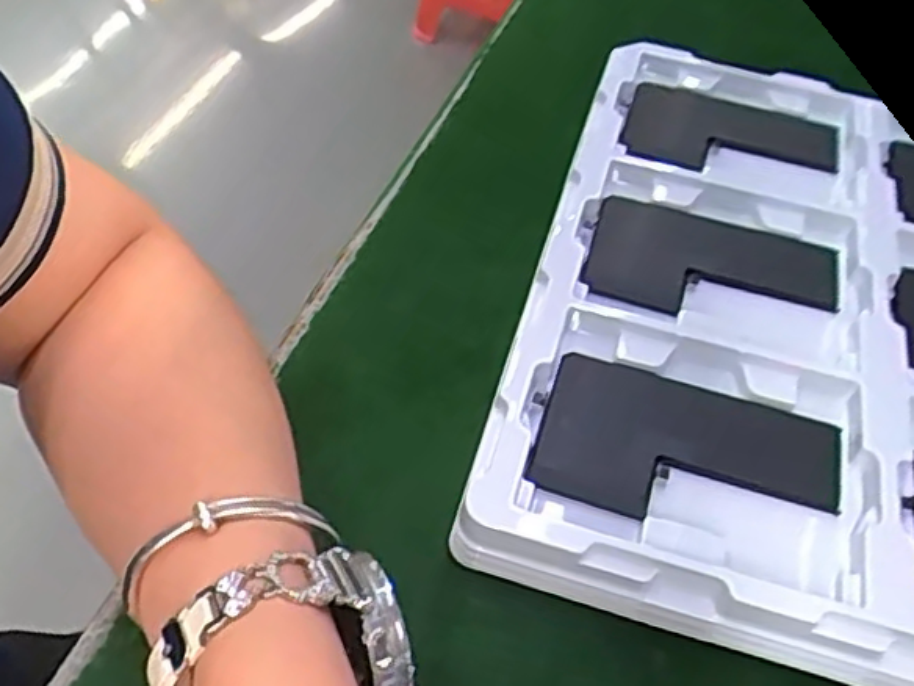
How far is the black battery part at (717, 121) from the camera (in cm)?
44.0
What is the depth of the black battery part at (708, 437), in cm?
31.9
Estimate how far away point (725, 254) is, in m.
0.38
